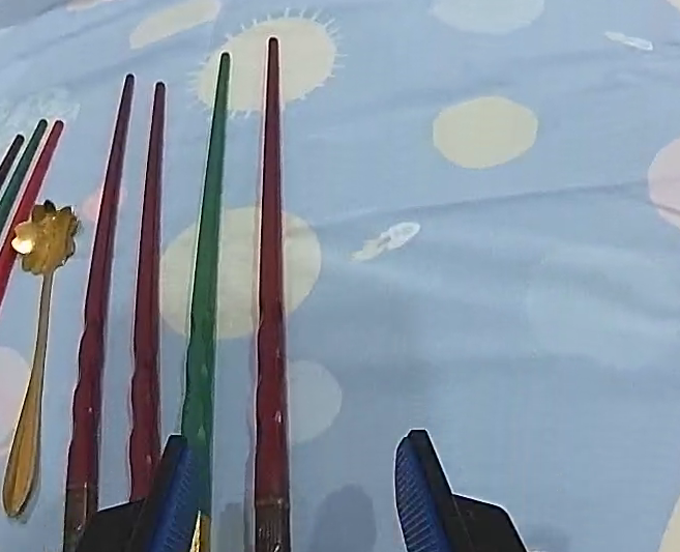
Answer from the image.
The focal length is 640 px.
Which sits in front relative to the camera, the green chopstick @ [205, 274] or point [350, 429]?
Answer:
point [350, 429]
does point [132, 301] sit closer to the lens than point [38, 67] does
Answer:
Yes
Report the depth value at point [467, 485]. Give it in cm. Number only.
Answer:
13.9
What is the depth value of the maroon chopstick @ [272, 325] in cm? Number only.
Answer:
17.7
